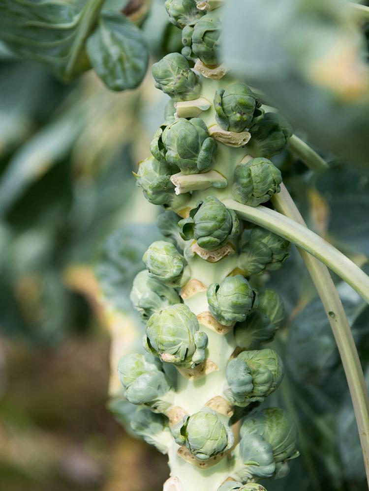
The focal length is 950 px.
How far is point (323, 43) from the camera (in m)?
0.351
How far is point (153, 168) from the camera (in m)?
0.493
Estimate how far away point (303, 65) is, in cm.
34.9
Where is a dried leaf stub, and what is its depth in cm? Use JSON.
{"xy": [197, 462], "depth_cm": 48.8}
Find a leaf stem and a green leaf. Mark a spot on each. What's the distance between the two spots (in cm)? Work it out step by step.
Leaf stem: pixel (307, 155), depth ~ 59.1 cm
Green leaf: pixel (118, 51), depth ~ 63.5 cm
Offset across the image ~ 14.1 cm
Depth offset = 63.5 - 59.1 = 4.4 cm
Total distance = sqrt(offset across the image**2 + depth offset**2) = sqrt(14.1**2 + 4.4**2) = 14.8 cm
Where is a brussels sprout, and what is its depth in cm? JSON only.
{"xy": [266, 445], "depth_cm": 48.0}
